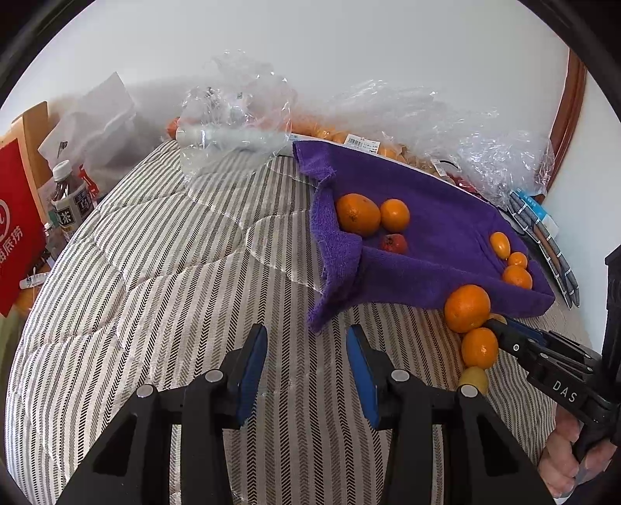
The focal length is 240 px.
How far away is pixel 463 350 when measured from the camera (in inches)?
5.73

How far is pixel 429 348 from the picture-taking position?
149mm

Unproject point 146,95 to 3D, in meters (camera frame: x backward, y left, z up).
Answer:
(-0.313, 0.337, 0.367)

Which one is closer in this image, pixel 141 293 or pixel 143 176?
pixel 141 293

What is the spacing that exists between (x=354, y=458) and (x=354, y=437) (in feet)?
0.041

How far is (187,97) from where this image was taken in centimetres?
24.9

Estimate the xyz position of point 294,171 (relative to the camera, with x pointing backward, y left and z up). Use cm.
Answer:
(-28.3, 1.6, 12.4)

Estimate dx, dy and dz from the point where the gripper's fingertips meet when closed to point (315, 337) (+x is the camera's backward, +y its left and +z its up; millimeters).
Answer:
(-10, -5, -6)

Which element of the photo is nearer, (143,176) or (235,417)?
(235,417)

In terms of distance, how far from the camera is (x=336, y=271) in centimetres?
12.3

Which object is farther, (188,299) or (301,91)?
(301,91)

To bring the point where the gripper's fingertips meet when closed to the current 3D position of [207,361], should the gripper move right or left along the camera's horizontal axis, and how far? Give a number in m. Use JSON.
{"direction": "left", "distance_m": 0.054}

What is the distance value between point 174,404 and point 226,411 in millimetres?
20

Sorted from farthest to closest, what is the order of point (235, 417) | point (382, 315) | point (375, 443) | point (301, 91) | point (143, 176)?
point (301, 91)
point (143, 176)
point (382, 315)
point (375, 443)
point (235, 417)

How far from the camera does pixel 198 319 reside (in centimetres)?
13.0

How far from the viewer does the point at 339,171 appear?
0.865 ft

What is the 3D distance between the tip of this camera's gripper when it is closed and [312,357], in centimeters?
1.6

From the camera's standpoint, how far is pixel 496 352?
12.7cm

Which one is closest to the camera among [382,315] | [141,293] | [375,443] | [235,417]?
[235,417]

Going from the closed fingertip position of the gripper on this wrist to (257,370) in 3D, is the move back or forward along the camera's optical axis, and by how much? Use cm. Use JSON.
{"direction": "back", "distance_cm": 4.0}

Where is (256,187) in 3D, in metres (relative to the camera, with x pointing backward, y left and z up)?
(-0.240, 0.053, 0.087)

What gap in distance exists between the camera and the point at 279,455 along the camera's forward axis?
8.9cm

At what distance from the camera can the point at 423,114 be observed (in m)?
0.356

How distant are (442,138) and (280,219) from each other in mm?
390

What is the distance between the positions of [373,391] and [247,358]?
0.161 ft

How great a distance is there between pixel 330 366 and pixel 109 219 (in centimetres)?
23.1

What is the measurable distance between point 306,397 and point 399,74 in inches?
20.53
